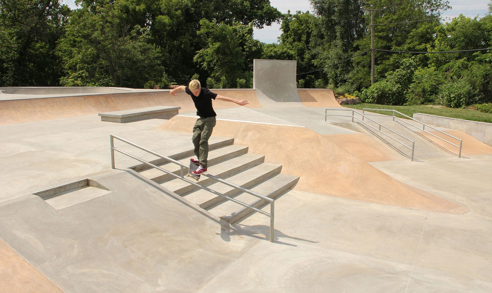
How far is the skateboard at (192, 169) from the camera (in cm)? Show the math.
Edges: (196, 164), (196, 181)
Actual span ≈ 26.1 cm
Span in pixels = 181 - 164 = 17 px
Focal length ≈ 330 px
Distance = focal length * actual span / span in pixels = 330 * 26.1 / 17 = 506.6 cm
